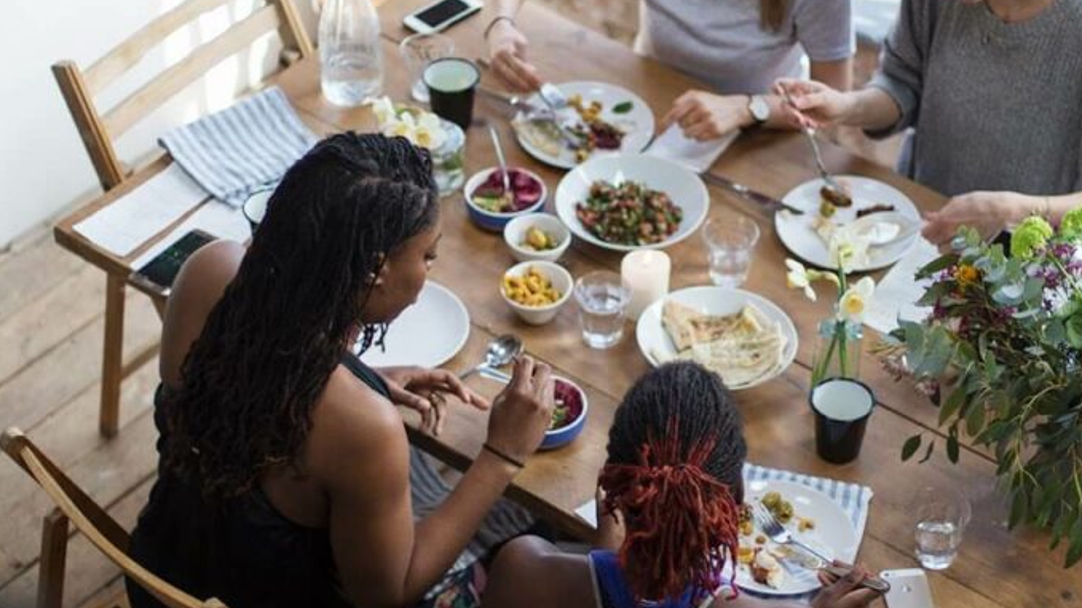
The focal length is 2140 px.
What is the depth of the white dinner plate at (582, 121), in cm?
358.6
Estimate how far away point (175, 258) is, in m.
3.281
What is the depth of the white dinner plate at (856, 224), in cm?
340.4
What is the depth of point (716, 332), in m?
3.191
